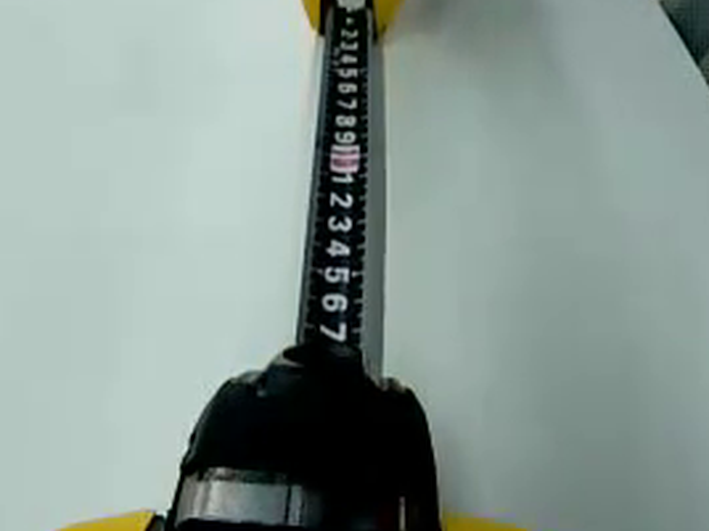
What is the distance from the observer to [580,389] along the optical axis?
0.585 feet

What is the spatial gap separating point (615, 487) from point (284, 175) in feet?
0.557

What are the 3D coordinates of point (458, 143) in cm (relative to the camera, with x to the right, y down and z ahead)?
(4.5, -5.2, 23.3)

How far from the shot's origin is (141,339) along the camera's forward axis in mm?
185

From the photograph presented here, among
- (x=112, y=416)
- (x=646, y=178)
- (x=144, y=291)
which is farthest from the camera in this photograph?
(x=646, y=178)

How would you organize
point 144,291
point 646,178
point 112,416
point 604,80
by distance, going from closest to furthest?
point 112,416, point 144,291, point 646,178, point 604,80

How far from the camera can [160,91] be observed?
0.250 meters

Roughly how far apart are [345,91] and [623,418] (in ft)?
0.575

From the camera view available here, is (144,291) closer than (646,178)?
Yes

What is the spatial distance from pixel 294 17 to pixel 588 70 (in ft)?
0.520

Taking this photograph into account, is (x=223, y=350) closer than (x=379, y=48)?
Yes

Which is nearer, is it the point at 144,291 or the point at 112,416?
the point at 112,416

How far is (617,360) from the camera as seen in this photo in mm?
184

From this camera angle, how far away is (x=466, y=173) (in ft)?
0.739

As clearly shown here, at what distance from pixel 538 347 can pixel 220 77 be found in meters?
0.187

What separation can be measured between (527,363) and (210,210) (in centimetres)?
13.1

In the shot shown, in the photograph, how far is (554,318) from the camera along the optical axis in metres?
0.193

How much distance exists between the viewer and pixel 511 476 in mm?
162

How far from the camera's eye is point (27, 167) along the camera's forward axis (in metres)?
0.225

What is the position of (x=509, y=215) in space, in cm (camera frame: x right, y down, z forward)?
(6.1, -2.0, 21.5)

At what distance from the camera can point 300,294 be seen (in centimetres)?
19.2

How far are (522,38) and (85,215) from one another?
0.765 feet

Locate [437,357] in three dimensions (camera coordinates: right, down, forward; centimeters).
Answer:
(2.8, 3.1, 18.5)
